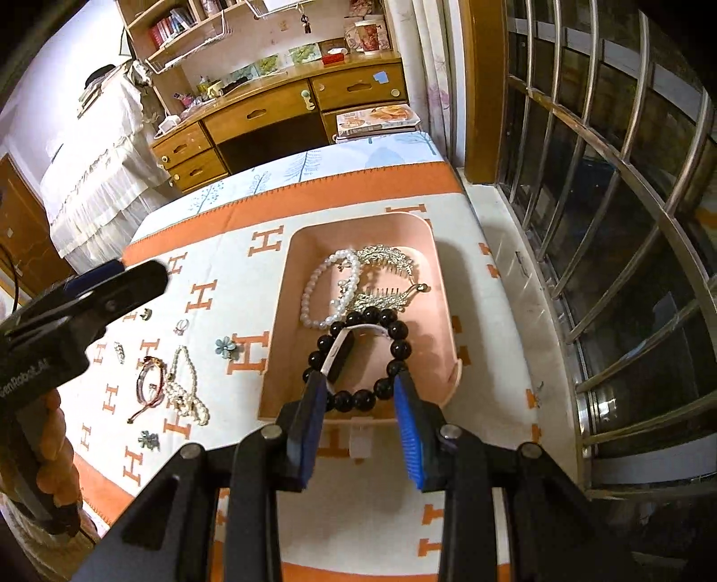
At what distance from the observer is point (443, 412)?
187 millimetres

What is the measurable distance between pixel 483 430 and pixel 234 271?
31.3 centimetres

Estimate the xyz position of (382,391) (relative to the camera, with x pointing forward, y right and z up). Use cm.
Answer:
(17.0, 1.5, -5.4)

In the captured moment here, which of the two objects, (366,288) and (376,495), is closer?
(376,495)

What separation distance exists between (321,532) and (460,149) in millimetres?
1206

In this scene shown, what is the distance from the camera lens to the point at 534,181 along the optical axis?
556 mm

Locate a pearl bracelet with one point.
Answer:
(309,291)

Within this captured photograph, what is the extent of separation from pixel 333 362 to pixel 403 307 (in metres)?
0.08

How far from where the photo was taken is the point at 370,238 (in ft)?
0.85

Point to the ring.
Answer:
(180, 327)

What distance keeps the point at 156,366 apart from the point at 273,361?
0.670 ft

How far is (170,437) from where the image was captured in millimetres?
216

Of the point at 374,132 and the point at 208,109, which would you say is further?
the point at 208,109

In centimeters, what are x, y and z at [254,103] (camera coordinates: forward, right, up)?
(79.7, -40.9, 80.5)

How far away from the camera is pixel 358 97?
0.80 m

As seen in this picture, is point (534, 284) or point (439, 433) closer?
point (439, 433)

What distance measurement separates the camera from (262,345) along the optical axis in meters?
0.25

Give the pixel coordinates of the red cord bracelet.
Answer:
[148, 385]

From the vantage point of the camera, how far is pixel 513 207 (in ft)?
2.35

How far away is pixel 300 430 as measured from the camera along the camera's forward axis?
0.08m

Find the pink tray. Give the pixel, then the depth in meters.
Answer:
[287, 278], 0.231 meters

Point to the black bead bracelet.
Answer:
[399,331]

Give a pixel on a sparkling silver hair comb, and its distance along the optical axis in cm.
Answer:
(390, 264), 25.8 cm
